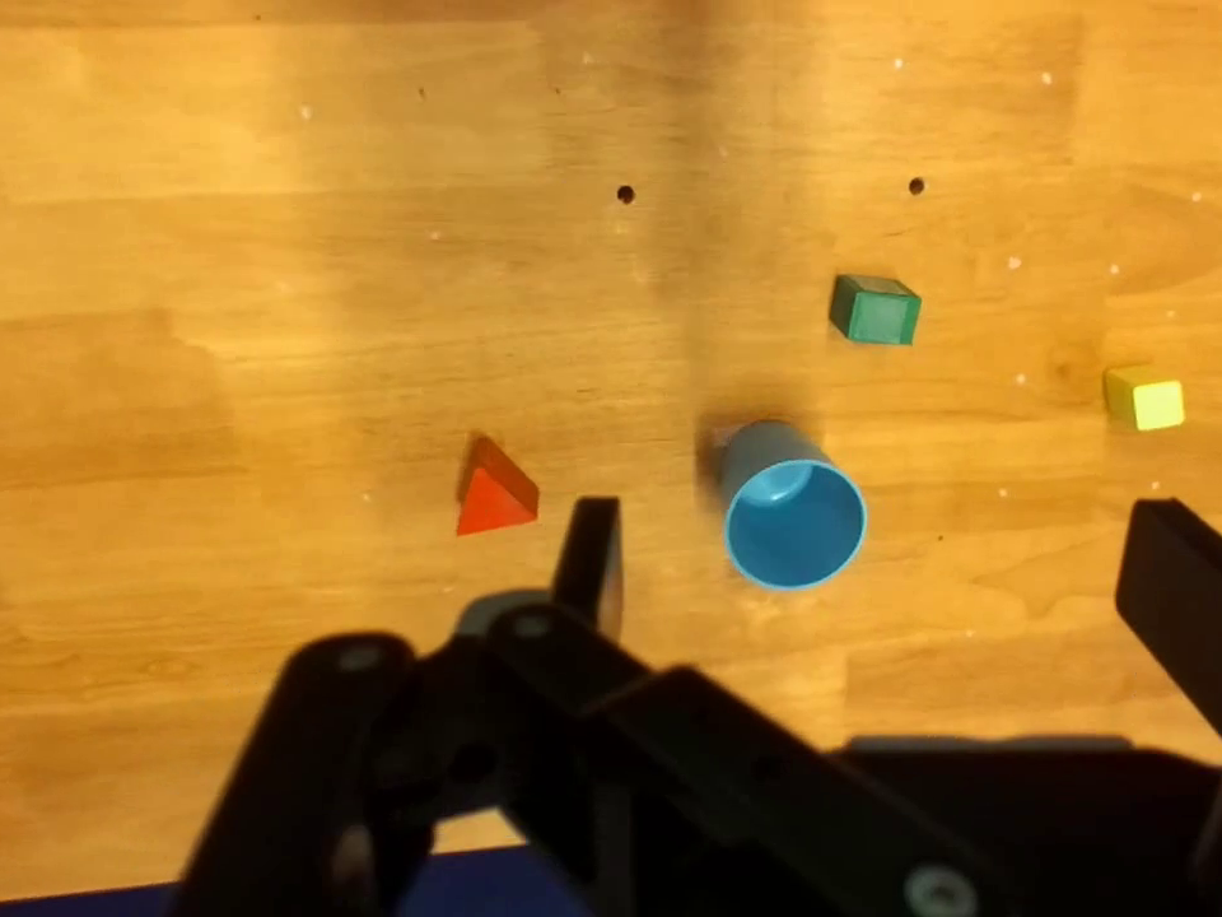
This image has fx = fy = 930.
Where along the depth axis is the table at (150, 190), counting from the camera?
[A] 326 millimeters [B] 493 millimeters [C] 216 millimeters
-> B
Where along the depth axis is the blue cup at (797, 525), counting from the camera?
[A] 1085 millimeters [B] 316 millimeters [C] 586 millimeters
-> C
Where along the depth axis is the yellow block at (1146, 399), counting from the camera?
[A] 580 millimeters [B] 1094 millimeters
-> A
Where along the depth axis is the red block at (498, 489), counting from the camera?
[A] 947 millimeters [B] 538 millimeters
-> B
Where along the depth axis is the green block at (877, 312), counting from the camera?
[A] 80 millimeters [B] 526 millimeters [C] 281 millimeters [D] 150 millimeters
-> B
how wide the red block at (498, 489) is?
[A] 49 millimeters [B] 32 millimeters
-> A
